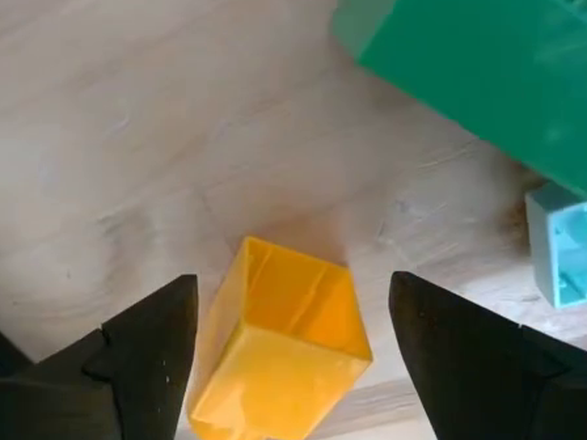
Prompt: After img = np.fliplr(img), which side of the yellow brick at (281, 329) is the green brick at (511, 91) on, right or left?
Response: left

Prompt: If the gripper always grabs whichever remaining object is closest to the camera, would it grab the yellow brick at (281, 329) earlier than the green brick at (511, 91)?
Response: no

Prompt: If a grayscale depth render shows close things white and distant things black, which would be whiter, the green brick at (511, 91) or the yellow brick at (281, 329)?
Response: the green brick

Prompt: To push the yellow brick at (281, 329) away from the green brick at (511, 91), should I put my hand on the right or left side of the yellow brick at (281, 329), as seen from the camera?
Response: right

